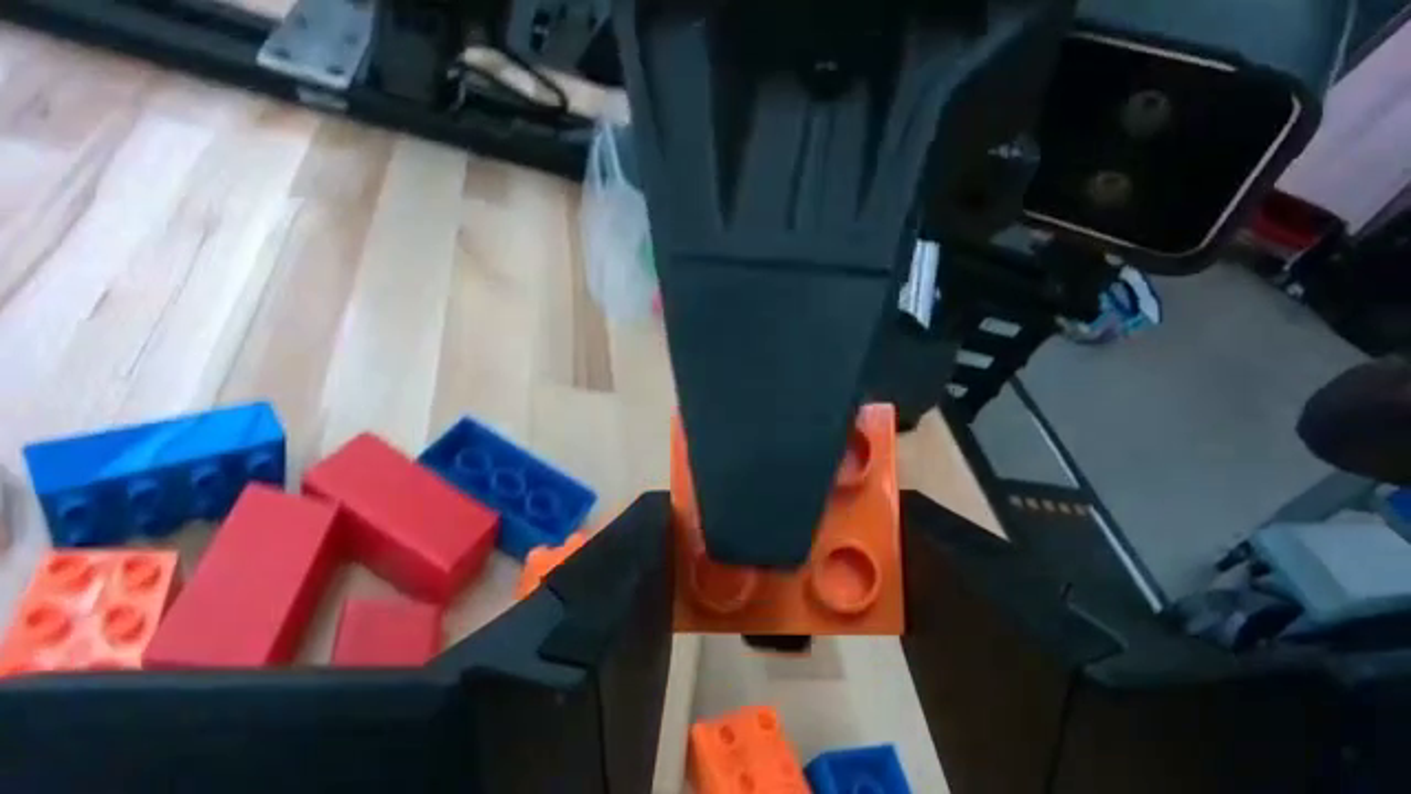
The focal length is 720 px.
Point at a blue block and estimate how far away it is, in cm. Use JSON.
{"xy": [139, 477], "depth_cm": 21.5}
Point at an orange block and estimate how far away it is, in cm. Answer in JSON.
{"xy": [100, 594], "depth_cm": 19.8}
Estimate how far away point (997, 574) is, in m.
0.076
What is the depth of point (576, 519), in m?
0.278
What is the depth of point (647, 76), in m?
0.092
